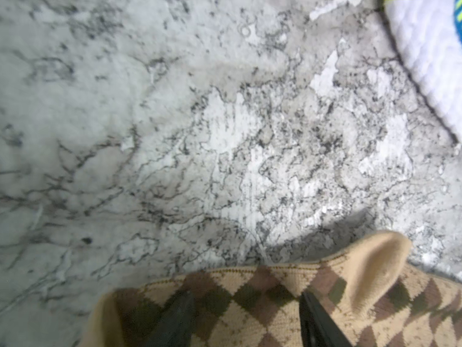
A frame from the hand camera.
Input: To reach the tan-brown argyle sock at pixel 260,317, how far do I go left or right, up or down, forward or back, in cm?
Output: 0.8 cm right, 0.8 cm down and 0.2 cm back in the hand's frame.
